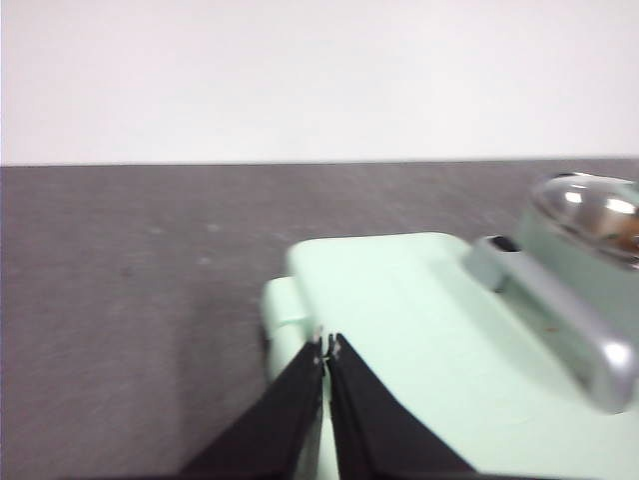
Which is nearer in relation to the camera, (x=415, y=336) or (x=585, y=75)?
(x=415, y=336)

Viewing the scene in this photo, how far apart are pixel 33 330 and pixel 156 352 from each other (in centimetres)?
10.3

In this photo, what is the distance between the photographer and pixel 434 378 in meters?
0.259

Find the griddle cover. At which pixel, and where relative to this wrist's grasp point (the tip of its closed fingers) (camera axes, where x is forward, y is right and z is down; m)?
(419, 331), offset (0.168, 0.059, 0.029)

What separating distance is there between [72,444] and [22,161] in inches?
18.82

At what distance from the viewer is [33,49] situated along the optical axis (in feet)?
1.838

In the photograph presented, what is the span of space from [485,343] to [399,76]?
0.549m

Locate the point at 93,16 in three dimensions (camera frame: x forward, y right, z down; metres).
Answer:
(0.563, -0.289, -0.277)

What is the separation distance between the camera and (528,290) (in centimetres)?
29.5

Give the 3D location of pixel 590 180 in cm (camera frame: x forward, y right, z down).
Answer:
(40.2, 23.2, -5.3)

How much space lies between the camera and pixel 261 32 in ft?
2.069

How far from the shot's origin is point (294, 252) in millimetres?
360

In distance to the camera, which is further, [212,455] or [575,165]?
[575,165]

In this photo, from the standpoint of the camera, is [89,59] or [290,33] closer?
[89,59]

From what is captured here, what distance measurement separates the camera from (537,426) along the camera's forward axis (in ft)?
0.775

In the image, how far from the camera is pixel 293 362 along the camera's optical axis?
4.01 inches

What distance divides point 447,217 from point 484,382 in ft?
1.303

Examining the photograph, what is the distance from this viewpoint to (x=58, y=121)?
0.610 m
